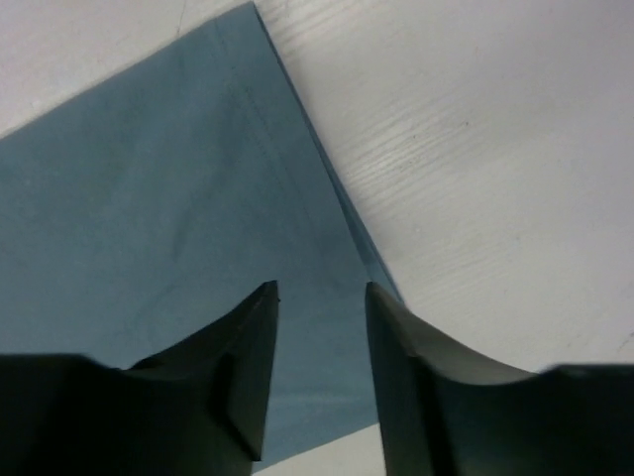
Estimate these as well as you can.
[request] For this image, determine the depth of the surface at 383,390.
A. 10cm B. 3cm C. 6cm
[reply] A
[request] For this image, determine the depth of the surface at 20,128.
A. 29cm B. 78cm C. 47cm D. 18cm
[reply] D
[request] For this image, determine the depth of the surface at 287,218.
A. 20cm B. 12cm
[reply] A
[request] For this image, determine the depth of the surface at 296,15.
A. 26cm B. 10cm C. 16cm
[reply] C
